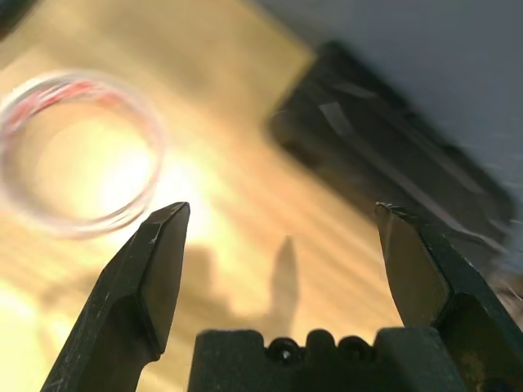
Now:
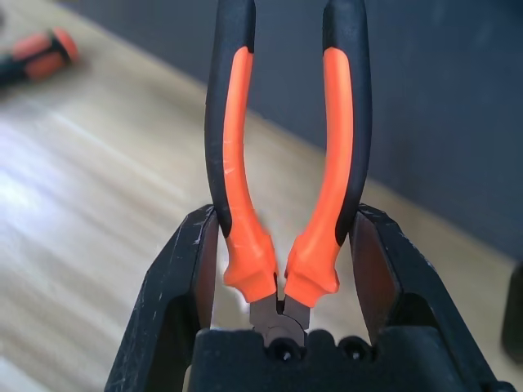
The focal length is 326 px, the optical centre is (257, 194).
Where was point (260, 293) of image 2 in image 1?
out of view
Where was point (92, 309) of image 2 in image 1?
out of view
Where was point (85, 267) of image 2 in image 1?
out of view
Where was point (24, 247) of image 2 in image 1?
out of view
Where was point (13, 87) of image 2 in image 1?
out of view
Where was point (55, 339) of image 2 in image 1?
out of view
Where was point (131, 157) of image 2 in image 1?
out of view
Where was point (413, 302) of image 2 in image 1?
on the gripper
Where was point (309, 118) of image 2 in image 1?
out of view
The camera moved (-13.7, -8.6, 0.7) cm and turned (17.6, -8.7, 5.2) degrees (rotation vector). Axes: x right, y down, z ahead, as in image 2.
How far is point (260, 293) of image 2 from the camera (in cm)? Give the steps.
Same point in image 1: out of view, so can't triangulate
Estimated depth ≈ 11.6 cm
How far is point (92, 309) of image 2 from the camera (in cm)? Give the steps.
Same point in image 1: out of view, so can't triangulate
Estimated depth ≈ 19.5 cm
